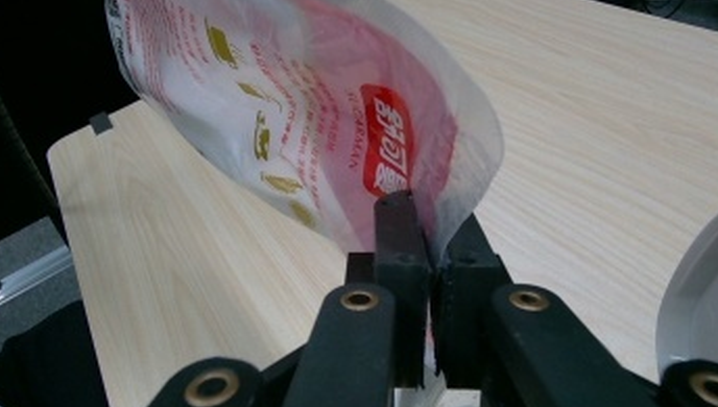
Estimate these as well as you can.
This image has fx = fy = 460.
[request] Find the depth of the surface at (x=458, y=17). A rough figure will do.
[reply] Roughly 54 centimeters.
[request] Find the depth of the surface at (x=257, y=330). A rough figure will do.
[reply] Roughly 31 centimeters.
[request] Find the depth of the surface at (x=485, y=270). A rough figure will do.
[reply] Roughly 8 centimeters.
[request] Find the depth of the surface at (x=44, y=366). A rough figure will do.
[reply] Roughly 41 centimeters.
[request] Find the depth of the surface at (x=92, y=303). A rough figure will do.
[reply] Roughly 36 centimeters.
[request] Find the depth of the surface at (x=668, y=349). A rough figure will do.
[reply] Roughly 14 centimeters.
